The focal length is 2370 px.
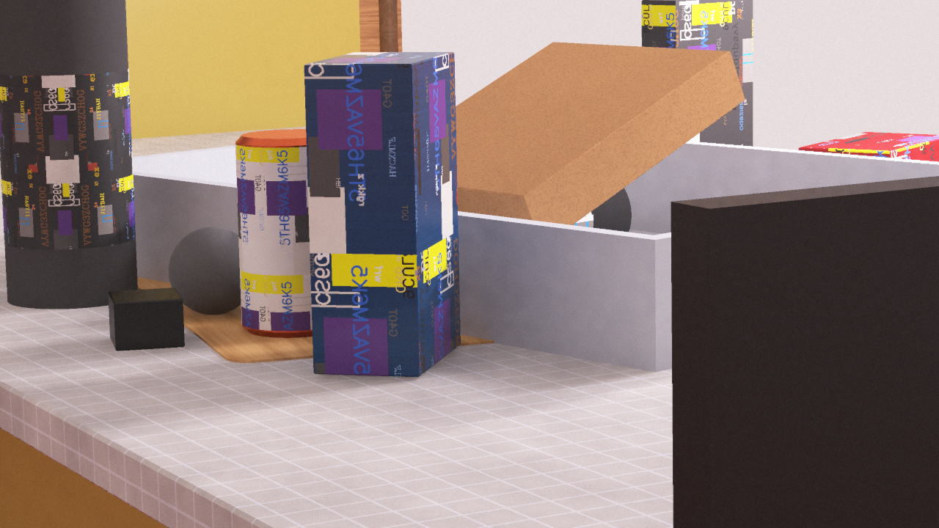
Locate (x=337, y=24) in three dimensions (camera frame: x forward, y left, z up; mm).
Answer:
(2789, 155, 282)

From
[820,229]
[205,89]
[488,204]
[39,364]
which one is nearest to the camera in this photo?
[820,229]

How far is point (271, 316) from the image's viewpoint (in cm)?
144.0

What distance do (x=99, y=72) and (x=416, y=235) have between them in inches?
13.77

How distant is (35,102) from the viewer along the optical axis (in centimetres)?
155.2

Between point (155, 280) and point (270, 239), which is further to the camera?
point (155, 280)

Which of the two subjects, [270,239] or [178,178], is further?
[178,178]

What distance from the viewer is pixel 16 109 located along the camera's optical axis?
5.116 feet

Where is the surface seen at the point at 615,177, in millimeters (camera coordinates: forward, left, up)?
(1514, -93, 55)

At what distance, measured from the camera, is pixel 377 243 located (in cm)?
131.2

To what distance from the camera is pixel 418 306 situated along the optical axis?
4.308 ft

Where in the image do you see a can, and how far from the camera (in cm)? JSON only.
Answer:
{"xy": [273, 233], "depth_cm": 143.1}

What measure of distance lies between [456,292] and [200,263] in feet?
0.63

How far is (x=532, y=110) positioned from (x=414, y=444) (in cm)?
47.3

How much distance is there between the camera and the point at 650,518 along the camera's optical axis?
101.8 cm

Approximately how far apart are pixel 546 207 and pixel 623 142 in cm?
7.6

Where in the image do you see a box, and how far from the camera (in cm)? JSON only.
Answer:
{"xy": [382, 212], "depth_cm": 130.8}

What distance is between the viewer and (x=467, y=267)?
1.43m

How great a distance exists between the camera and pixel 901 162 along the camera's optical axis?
1.66 metres
